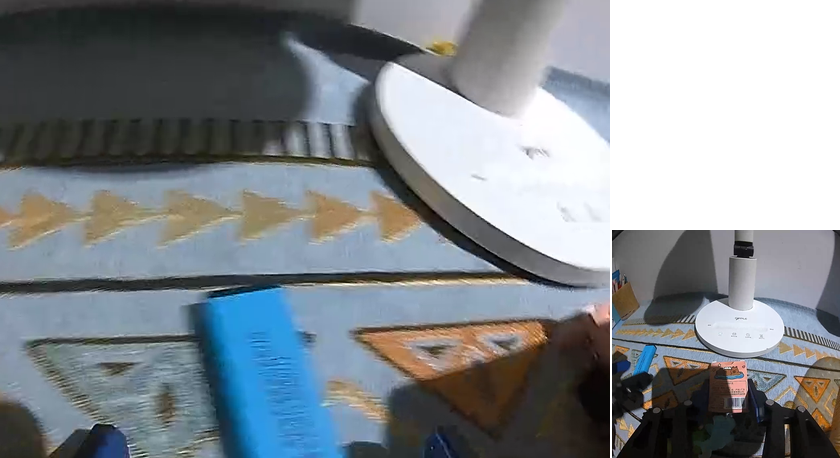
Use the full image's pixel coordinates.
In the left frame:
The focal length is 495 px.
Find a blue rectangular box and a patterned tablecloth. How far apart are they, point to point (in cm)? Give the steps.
Blue rectangular box: at (275, 433), depth ≈ 11.9 cm
Patterned tablecloth: at (135, 224), depth ≈ 16.4 cm
Offset in the image plane ≈ 7.6 cm
Depth offset = 16.4 - 11.9 = 4.5 cm
Straight-line distance = √(offset in the image plane² + depth offset²) = √(7.6² + 4.5²) = 8.8 cm
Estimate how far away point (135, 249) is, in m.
0.158
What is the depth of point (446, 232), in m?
0.186
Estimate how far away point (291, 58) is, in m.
0.242
